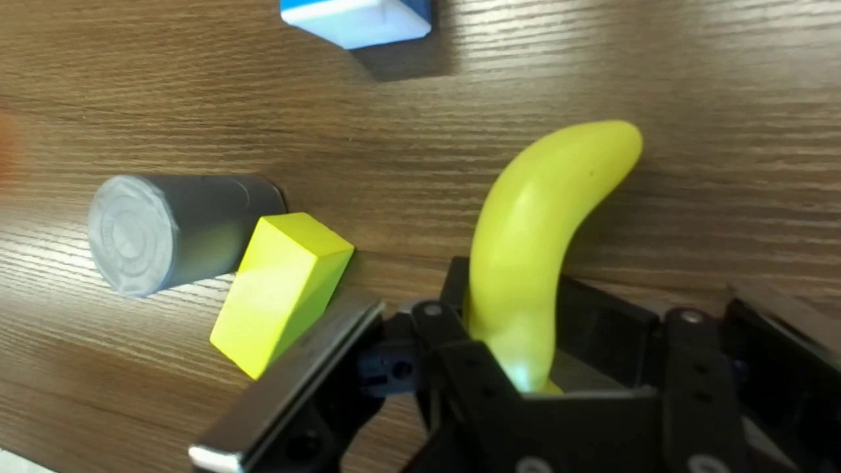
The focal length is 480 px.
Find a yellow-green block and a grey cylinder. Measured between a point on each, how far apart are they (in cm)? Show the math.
Yellow-green block: pixel (296, 258), depth ~ 18.3 cm
Grey cylinder: pixel (171, 222), depth ~ 16.4 cm
Difference across the image ~ 4.0 cm
Depth difference = 18.3 - 16.4 = 1.9 cm
Straight-line distance = sqrt(difference across the image**2 + depth difference**2) = sqrt(4.0**2 + 1.9**2) = 4.4 cm
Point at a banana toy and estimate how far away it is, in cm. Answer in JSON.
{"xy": [565, 173], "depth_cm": 13.8}
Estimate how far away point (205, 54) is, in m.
0.235
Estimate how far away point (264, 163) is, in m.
0.228
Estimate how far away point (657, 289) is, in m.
0.167
